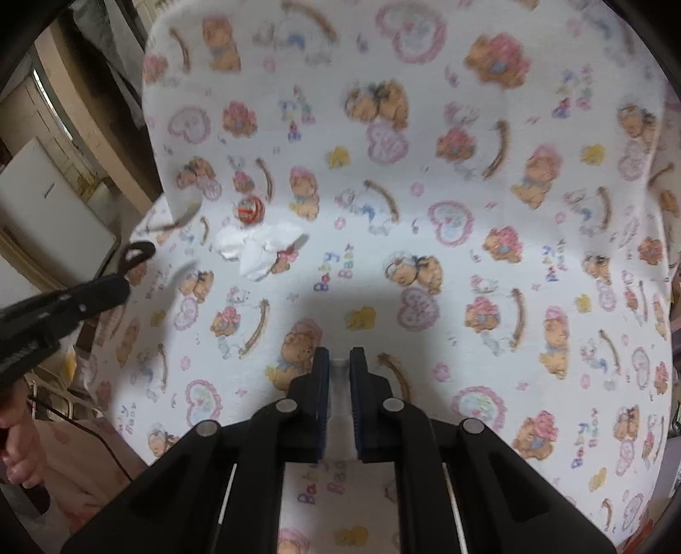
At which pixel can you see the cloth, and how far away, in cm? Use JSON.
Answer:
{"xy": [426, 264], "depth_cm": 16.4}

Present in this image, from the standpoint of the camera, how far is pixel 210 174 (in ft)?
0.644

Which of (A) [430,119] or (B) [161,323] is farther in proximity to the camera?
(B) [161,323]

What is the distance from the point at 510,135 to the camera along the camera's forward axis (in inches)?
4.01

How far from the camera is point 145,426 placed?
0.135m

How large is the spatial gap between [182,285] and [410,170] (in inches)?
7.75

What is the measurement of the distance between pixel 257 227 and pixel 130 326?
0.153 metres

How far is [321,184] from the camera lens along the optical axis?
179 mm

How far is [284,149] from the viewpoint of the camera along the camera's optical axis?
0.162 meters

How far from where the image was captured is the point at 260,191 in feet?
0.659

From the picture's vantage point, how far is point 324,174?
6.74 inches

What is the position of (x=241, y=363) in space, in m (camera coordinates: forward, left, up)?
(0.152, 0.062, -0.048)

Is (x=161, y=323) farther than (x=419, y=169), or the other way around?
(x=161, y=323)

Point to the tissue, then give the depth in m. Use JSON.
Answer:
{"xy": [260, 249], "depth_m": 0.174}

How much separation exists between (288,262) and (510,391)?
0.551 feet

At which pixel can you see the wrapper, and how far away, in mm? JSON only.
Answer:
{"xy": [250, 210], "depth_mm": 208}

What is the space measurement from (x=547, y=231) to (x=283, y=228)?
0.639 ft

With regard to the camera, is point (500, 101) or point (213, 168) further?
point (213, 168)

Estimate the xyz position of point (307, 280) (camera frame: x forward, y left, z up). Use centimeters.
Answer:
(17.3, 2.1, 0.5)

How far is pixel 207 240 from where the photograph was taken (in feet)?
0.698
